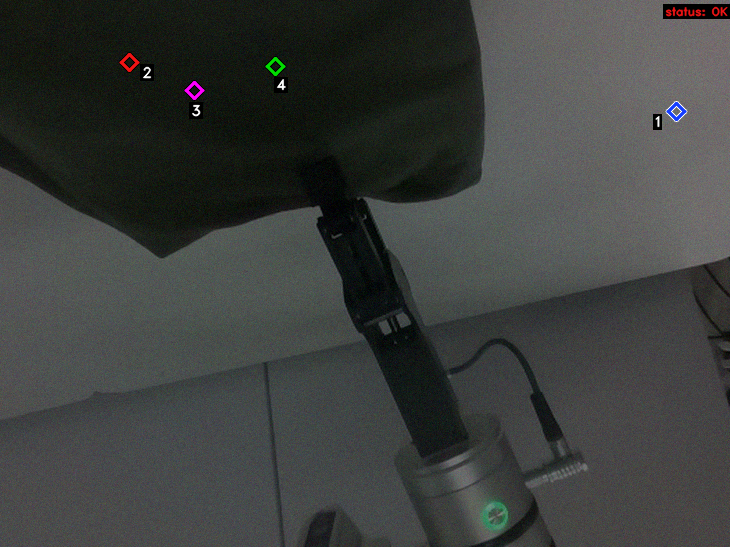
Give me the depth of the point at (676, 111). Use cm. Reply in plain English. Depth: 48 centimeters.
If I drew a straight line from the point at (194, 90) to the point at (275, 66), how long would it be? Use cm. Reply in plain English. Around 4 centimeters, point to point.
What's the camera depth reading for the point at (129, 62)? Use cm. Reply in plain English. 34 centimeters, roughly.
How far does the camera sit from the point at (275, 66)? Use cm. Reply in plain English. Estimated at 36 centimeters.
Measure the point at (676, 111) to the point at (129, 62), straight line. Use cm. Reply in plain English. Around 30 centimeters.
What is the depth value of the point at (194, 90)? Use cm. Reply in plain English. Somewhere near 37 centimeters.
